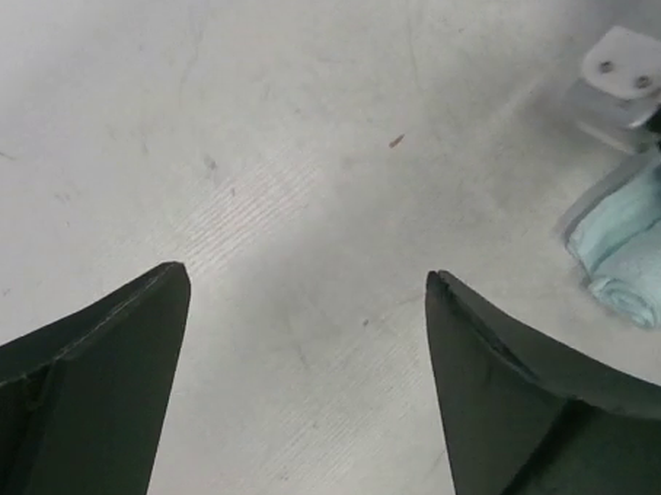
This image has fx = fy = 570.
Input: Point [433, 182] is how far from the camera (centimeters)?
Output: Close to 38.8 centimeters.
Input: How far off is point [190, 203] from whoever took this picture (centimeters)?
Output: Approximately 37.0 centimeters.
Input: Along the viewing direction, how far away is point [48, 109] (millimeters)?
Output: Roughly 359 millimeters.
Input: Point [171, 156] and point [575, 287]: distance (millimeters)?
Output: 289 millimeters or so.
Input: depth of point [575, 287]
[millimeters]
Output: Estimated at 400 millimeters.
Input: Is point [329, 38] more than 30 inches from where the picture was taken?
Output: nope
